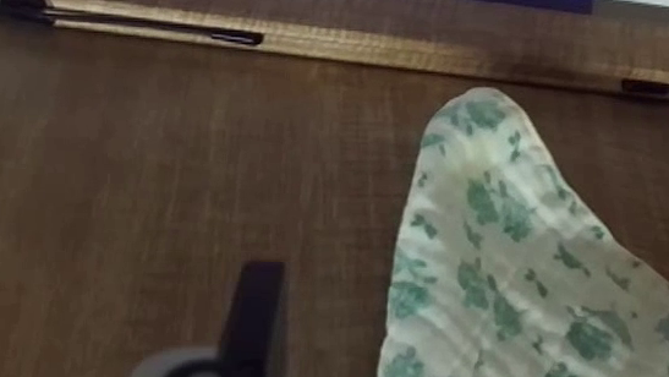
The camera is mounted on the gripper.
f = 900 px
(1) Please estimate how far the surface at [33, 276] lies from the surface at [225, 97]. Reply in plain English.
Solution: Roughly 11 centimeters.
(2) Please estimate how far the surface at [519, 54] lies from the surface at [312, 343]. Reply in plain English.
Solution: Roughly 16 centimeters.
(3) Please estimate how far the surface at [3, 178] lies from the surface at [384, 124]. Reply in plain English.
Solution: Roughly 14 centimeters.
(4) Which is closer to the camera if you compare the surface at [225, 97] and the surface at [373, 294]? Reply in plain English.
Solution: The nearer one is the surface at [373, 294].
(5) does the surface at [3, 178] sit further than 60 centimeters away from the lens
Write 1 for yes and 0 for no.
Solution: 0
(6) What's the z-distance of the surface at [33, 276] from the camera? Reply in plain English.
Solution: Depth: 28 centimeters.
(7) From this vantage point, how far off is the surface at [519, 54]? Reply in plain English.
Solution: Around 37 centimeters.
